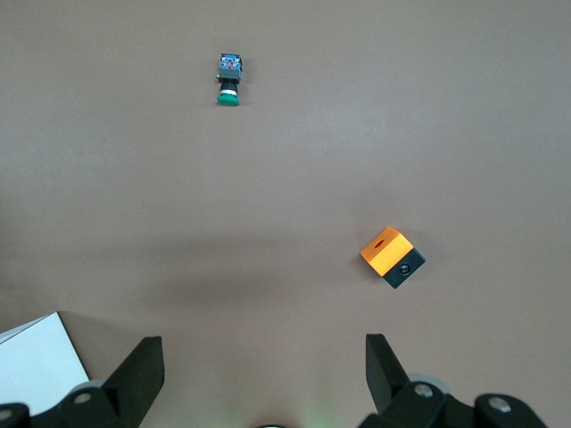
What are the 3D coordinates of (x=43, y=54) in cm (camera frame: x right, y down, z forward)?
(-42.9, -28.2, 60.0)

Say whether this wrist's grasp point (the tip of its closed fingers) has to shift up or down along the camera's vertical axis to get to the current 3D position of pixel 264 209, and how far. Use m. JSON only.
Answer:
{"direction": "up", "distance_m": 0.070}

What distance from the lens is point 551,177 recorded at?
2.021ft

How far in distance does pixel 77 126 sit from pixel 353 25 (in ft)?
1.704

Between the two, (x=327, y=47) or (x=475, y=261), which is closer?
(x=327, y=47)

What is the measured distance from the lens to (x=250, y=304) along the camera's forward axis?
65.1 centimetres

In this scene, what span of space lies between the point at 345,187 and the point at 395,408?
0.538 meters

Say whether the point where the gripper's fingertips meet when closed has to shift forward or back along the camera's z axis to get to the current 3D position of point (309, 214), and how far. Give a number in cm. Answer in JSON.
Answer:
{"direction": "forward", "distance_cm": 46.6}

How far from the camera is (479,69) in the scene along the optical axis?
0.595 metres

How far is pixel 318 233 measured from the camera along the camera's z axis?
2.078 ft

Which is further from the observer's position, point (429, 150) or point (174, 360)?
point (174, 360)

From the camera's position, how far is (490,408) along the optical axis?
9.5 cm

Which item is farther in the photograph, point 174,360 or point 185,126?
point 174,360

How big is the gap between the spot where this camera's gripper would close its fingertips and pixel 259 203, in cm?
47.3

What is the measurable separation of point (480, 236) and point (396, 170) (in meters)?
0.199

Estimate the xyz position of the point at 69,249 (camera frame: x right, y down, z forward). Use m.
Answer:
(-0.409, 0.063, 0.641)

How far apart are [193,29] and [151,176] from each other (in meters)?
0.267

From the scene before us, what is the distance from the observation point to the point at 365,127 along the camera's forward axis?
61.0 centimetres

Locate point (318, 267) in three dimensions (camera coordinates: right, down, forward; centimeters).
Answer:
(5.7, 9.7, 64.1)

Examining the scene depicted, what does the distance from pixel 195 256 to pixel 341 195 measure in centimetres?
29.0

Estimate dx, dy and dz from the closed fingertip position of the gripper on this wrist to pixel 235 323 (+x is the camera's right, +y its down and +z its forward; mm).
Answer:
(-87, 145, 492)

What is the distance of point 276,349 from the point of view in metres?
0.661

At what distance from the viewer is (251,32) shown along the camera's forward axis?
59.3 cm

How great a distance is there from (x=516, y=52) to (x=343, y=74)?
0.301m

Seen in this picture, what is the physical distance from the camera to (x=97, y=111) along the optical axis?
0.611 meters
